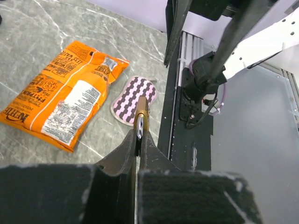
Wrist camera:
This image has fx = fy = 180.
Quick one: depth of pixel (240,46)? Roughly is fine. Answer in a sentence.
Along the camera's viewing axis, pixel (240,46) is 16 inches out.
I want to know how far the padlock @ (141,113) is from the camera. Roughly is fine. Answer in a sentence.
The padlock @ (141,113) appears at a camera distance of 6 inches.
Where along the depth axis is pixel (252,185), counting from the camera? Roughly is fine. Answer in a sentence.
The distance between the camera and pixel (252,185) comes out to 20 inches.
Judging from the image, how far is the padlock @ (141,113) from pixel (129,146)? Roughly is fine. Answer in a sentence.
distance from the padlock @ (141,113) to pixel (129,146) is roughly 2 inches
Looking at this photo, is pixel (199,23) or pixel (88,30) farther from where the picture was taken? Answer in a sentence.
Checking pixel (199,23) against pixel (88,30), the farther from the camera turns out to be pixel (199,23).
